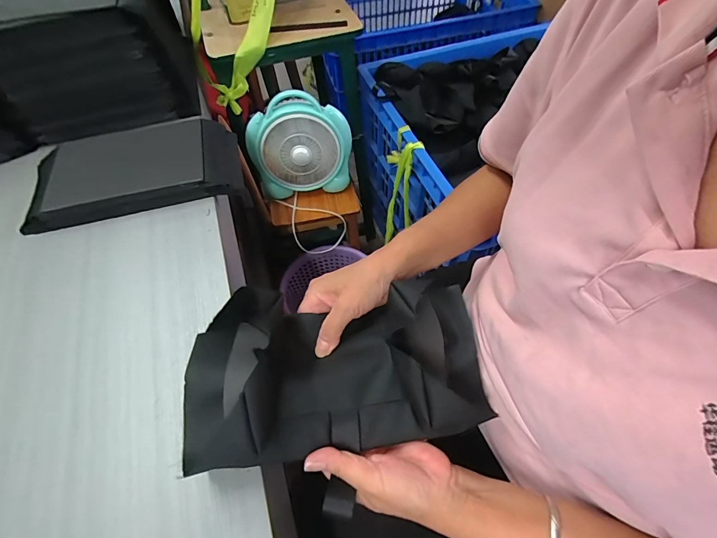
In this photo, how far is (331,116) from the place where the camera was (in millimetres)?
835

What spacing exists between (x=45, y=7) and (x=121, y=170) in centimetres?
23.3

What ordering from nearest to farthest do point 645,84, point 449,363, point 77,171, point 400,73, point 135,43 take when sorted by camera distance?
point 645,84
point 449,363
point 135,43
point 77,171
point 400,73

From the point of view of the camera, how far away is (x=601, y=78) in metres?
0.213

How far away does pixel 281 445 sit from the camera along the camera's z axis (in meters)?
0.327

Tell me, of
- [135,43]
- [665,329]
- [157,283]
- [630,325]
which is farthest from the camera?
[135,43]

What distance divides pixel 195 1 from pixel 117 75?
1.005ft

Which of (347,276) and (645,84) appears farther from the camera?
(347,276)

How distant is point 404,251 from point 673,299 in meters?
0.228

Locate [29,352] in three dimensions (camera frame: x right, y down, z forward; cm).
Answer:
(-39.7, 10.1, 44.7)

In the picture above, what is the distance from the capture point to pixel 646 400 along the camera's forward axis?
21.1 centimetres

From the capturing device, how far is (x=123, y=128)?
2.061 feet

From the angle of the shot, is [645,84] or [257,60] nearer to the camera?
[645,84]

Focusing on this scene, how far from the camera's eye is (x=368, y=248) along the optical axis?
1408 millimetres

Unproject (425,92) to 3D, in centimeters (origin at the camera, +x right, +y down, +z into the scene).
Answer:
(16.5, -43.4, 91.2)

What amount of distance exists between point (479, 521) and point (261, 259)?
78.1 cm

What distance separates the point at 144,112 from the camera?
62.4 cm

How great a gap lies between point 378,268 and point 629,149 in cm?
22.6

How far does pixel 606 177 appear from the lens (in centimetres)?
21.6

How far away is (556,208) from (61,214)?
598mm

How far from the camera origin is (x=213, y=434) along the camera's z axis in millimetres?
314

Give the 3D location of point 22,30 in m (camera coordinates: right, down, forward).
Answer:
(-0.451, -0.320, 0.497)

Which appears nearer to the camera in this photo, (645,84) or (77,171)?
(645,84)
